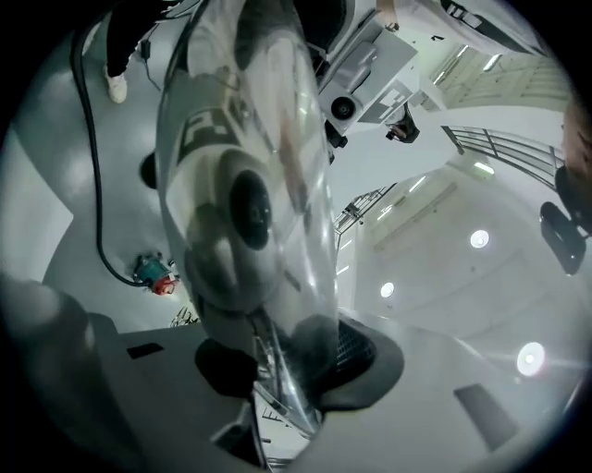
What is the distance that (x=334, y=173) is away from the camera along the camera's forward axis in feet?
14.622
